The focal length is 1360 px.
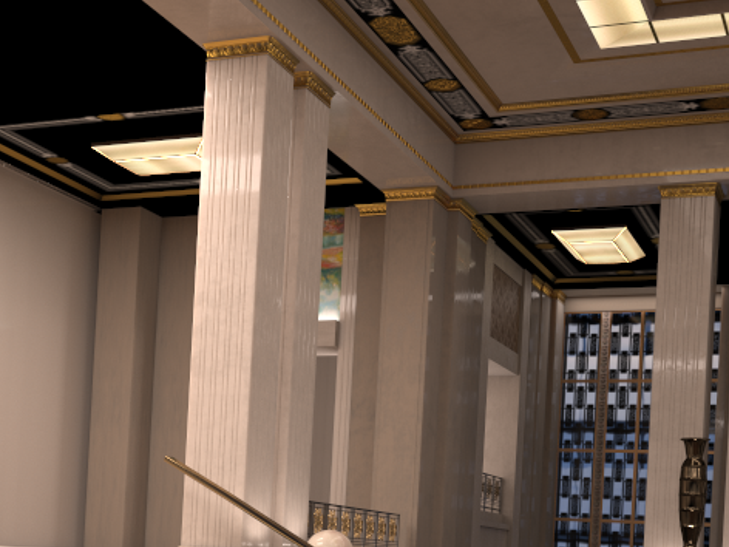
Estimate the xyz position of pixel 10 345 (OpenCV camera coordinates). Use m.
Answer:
(-5.12, 0.99, 19.57)

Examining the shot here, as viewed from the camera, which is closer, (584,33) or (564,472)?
(584,33)

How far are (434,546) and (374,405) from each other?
7.52ft

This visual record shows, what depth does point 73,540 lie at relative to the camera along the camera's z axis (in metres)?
20.8

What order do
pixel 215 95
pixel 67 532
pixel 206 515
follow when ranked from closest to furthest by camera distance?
pixel 206 515, pixel 215 95, pixel 67 532

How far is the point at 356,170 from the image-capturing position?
63.2 ft

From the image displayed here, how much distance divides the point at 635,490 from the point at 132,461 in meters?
10.2

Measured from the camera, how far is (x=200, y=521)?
13.8 meters

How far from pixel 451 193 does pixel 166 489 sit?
629cm

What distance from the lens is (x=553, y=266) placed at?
2537 cm

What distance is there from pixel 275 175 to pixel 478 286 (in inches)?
309

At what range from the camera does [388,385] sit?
19527mm

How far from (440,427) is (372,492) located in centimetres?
144

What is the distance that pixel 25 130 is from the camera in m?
18.5

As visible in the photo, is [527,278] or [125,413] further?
[527,278]

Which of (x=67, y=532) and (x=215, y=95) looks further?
(x=67, y=532)

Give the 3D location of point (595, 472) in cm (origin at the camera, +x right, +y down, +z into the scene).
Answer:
(443, 378, 2628)

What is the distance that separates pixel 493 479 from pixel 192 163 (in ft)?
27.2

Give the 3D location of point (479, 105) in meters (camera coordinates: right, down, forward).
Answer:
(1.52, -2.19, 19.27)

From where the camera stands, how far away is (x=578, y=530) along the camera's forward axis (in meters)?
26.2

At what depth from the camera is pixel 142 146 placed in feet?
61.4

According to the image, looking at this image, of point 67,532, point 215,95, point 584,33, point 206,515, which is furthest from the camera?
point 67,532

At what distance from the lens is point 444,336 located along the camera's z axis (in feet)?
66.1
